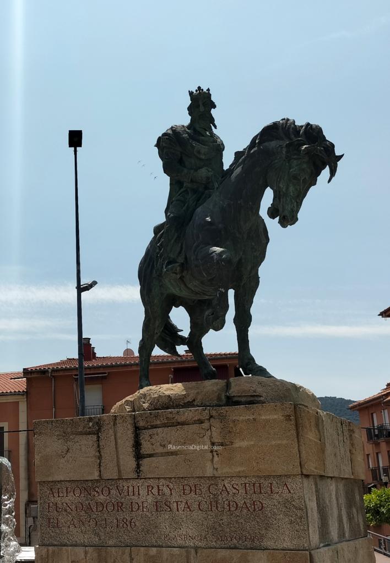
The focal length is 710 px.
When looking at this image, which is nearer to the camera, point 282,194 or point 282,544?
point 282,544

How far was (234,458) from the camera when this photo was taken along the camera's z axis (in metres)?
5.88

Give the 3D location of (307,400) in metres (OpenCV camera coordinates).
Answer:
(1.05, 1.11, 6.65)

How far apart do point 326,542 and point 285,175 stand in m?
3.32

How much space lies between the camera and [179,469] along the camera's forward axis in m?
6.04

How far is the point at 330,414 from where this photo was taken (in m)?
6.67

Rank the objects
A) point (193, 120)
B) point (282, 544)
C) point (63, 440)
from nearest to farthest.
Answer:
point (282, 544) → point (63, 440) → point (193, 120)

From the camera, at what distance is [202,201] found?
745 centimetres

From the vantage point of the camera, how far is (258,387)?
6.24 meters

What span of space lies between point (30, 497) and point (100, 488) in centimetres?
3042

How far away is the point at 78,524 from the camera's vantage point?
6.39 meters

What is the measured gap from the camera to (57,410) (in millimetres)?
36594

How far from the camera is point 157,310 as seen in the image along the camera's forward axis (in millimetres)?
7742

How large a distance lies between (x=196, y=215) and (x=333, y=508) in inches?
121

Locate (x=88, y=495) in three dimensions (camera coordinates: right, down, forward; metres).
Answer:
(-0.96, 1.93, 6.40)

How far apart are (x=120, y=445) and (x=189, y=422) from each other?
2.22 ft

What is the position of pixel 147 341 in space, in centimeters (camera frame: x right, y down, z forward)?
(-52, 67, 791)

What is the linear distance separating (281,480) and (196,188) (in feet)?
10.8

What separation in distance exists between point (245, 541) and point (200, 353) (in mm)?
2518

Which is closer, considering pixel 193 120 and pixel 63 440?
pixel 63 440

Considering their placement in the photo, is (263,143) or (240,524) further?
(263,143)

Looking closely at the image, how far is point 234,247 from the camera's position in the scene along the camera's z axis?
7.06 meters

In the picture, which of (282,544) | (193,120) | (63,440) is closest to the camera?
(282,544)
